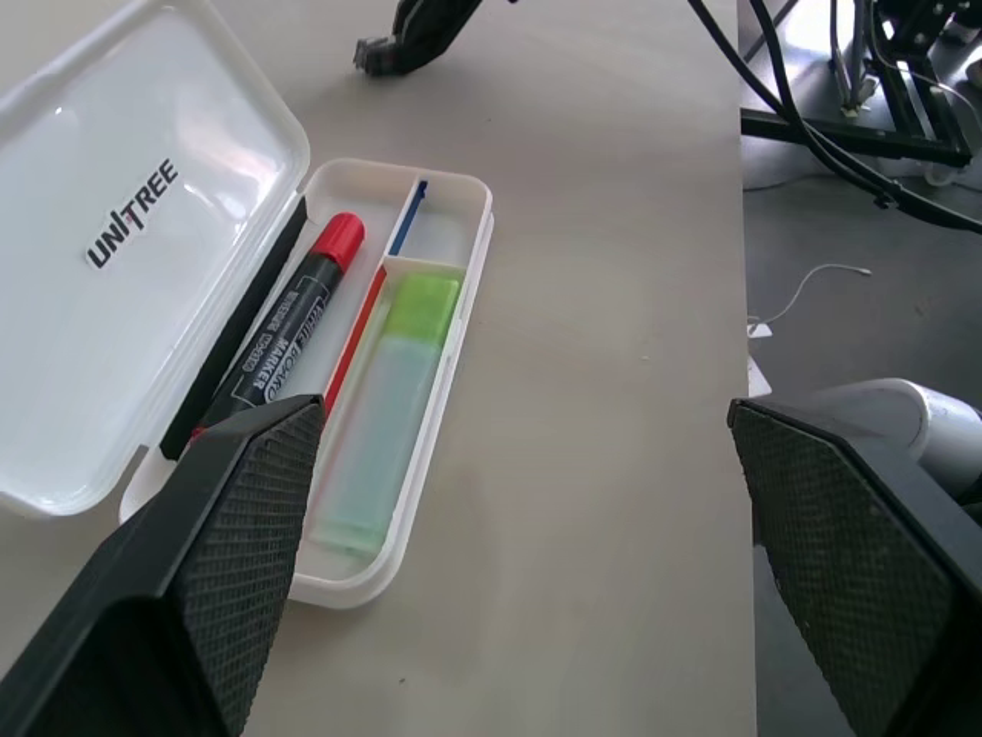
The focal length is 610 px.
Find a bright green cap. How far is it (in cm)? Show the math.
Location: (421, 313)
Opposite edges: (394, 297), (451, 314)
Apparent size = √((451 − 394)² + (314 − 297)²) = 59 px
Actual size ≈ 2.6 cm
Depth = focal length × actual size / apparent size = 610 × 2.6 / 59 = 26.9 cm
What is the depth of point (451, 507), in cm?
20.6
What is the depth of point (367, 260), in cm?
26.8
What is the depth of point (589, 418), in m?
0.228
